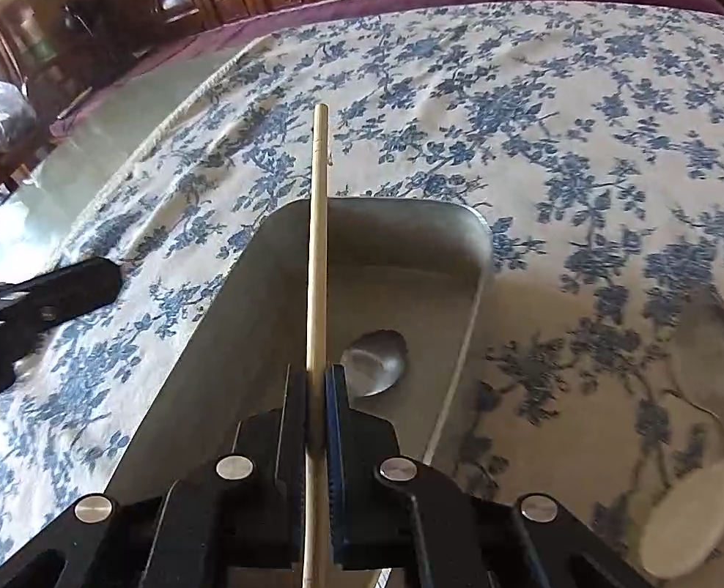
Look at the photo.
From the lens, the spot at pixel 417,340 is about 227 millimetres away.
From the lens, the spot at pixel 41,229 is about 471 millimetres away.
The spot at pixel 270,162 lies at roughly 376 millimetres from the camera.
The actual distance between the spot at pixel 417,340 and the spot at pixel 322,405 is close to 118 millimetres.
Measured from the camera, the spot at pixel 349,157 is 346 millimetres away.
